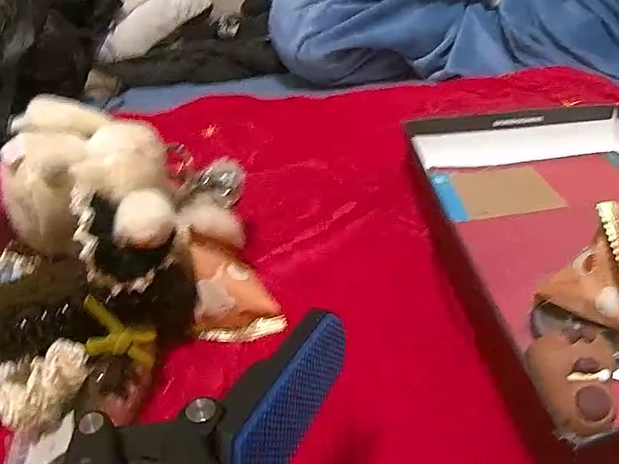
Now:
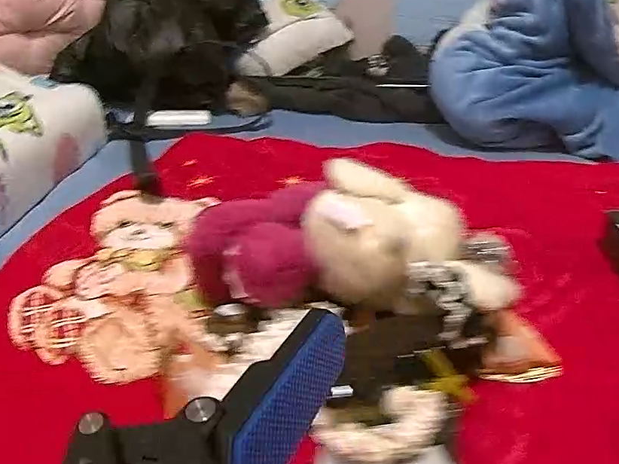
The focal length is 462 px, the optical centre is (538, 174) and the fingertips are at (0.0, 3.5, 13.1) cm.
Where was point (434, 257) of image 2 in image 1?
[113, 188]
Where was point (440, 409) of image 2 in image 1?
[73, 368]
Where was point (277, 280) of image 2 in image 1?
out of view
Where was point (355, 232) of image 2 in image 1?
[16, 167]
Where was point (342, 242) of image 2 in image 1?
[10, 182]
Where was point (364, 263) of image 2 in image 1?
[26, 201]
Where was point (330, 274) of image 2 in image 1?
[11, 220]
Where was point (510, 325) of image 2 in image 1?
[203, 263]
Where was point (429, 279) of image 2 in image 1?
[76, 211]
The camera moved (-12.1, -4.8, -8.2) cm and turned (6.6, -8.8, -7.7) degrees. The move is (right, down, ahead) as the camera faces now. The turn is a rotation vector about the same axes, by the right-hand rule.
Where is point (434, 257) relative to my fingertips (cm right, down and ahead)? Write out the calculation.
Same point in image 1: (113, 188)
Lens distortion: too large to triangulate
Depth ≈ 26.0 cm
Right of the camera ≈ -6.1 cm
Down from the camera ≈ 4.8 cm
Offset = (right, down, depth) − fingertips = (-6.1, 4.8, 26.0) − (0.0, 3.5, 13.1) = (-6.1, 1.3, 12.9) cm
Would the fingertips close on that exact spot? no
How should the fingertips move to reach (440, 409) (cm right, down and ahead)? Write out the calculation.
Same point in image 1: (73, 368)
Lens distortion: too large to triangulate
Depth ≈ 19.3 cm
Right of the camera ≈ -4.6 cm
Down from the camera ≈ 11.0 cm
Offset = (right, down, depth) − fingertips = (-4.6, 11.0, 19.3) − (0.0, 3.5, 13.1) = (-4.6, 7.5, 6.2) cm
Would the fingertips close on that exact spot? no
